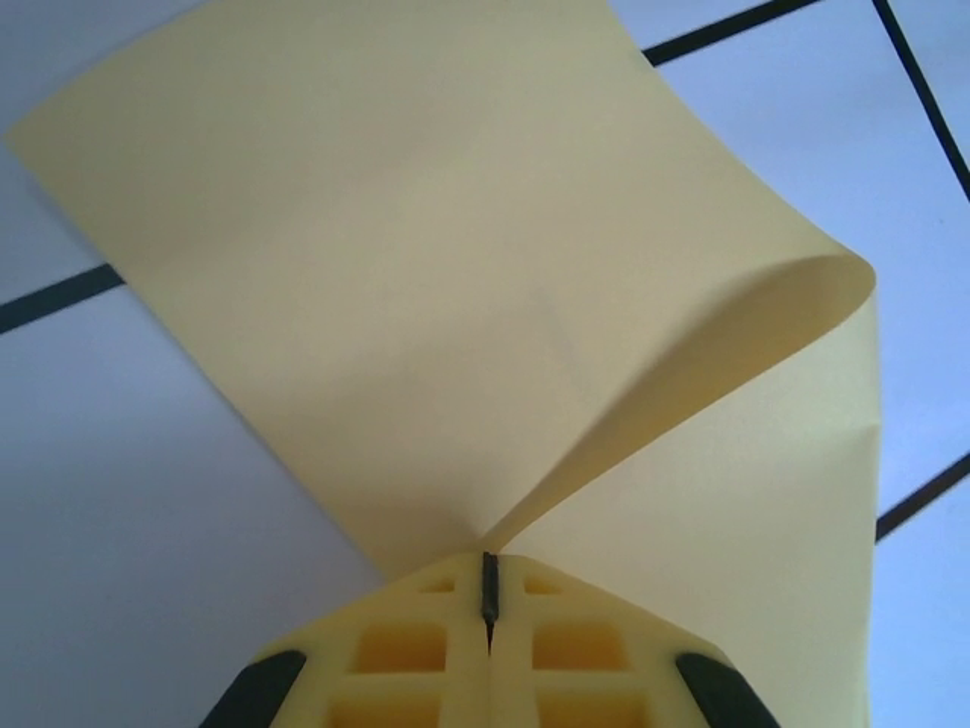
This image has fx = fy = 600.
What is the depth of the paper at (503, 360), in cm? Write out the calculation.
True size ≈ 9.7 cm
Endpoints: (341, 523), (719, 145)
Size in pixels = √((719 - 341)² + (523 - 145)²) = 535 px
Distance from the camera = focal length × true size / size in pixels = 600 × 9.7 / 535 = 10.9 cm
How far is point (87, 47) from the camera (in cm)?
9.0
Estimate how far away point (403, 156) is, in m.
0.10
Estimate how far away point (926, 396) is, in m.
0.12
